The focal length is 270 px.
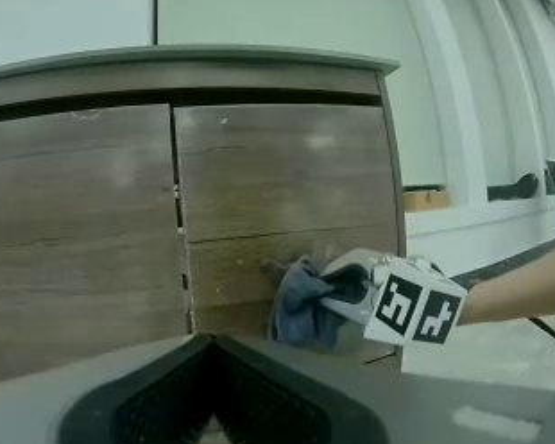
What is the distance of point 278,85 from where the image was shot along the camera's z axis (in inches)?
15.46

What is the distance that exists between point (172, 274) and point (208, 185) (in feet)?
0.45

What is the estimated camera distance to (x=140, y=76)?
320 mm

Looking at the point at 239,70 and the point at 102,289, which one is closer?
the point at 102,289

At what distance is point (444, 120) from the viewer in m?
1.39

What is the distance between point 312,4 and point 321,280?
4.823ft

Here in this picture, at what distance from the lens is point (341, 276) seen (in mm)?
400

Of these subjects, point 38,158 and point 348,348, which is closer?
point 38,158

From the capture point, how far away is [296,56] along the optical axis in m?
0.40

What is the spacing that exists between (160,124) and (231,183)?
0.13 metres

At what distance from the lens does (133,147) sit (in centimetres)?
32.6

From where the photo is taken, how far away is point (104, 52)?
0.29 m

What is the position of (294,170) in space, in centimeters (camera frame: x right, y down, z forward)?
(2.7, -7.6, 40.8)

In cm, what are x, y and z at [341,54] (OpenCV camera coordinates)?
(11.9, -27.7, 41.9)

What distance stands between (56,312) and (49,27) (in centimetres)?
111.8

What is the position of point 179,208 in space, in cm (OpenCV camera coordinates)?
(-13.4, -1.8, 35.6)

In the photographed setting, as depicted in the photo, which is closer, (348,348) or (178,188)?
(178,188)

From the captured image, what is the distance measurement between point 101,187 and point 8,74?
24.9 cm

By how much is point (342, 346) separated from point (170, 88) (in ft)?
1.61

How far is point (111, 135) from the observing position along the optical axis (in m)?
0.31

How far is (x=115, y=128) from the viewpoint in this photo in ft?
1.03
